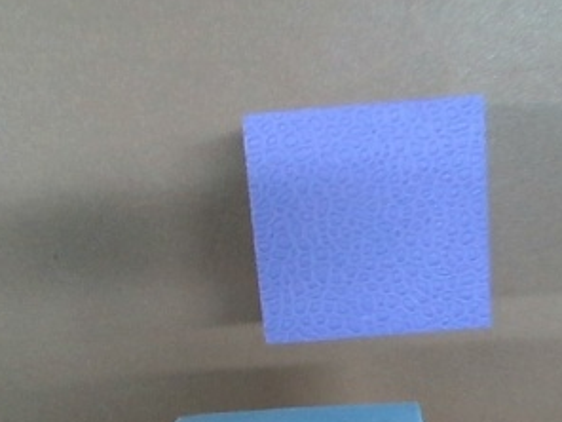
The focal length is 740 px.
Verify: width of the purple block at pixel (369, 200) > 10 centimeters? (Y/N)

N

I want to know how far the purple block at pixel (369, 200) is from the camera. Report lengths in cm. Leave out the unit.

18.1

